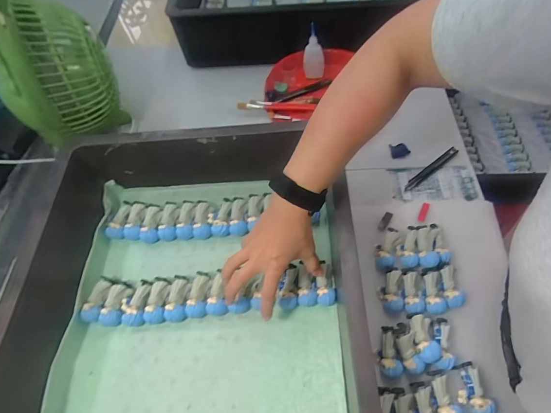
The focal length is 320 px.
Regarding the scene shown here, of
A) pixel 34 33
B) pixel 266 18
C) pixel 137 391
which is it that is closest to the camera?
pixel 137 391

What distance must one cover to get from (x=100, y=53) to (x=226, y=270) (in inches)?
16.31

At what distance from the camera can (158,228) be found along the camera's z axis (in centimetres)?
52.3

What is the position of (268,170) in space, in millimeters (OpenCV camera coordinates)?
(-8, -60, 545)

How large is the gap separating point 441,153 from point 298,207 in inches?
14.09

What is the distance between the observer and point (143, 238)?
525mm

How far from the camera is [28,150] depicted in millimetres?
675

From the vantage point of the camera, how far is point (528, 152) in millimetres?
781

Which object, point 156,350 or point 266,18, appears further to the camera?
point 266,18

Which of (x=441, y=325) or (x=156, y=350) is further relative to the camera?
(x=156, y=350)

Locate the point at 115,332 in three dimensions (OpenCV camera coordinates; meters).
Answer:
(-0.221, 0.178, 0.464)

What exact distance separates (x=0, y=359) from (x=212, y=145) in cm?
34.7

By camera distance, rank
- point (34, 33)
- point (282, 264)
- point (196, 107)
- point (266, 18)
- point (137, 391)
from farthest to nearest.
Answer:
point (196, 107) → point (266, 18) → point (34, 33) → point (137, 391) → point (282, 264)

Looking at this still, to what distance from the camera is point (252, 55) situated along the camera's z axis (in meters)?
0.742

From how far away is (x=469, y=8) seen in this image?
227mm

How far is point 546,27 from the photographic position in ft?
0.617

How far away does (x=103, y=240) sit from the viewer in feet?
1.735

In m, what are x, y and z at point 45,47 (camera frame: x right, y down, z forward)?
(-0.322, -0.223, 0.503)

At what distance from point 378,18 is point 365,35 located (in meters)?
0.040

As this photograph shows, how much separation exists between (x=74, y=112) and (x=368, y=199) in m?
0.493

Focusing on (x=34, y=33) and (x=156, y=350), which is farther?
(x=34, y=33)

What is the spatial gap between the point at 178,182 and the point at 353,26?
1.520ft

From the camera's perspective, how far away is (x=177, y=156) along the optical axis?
518 millimetres
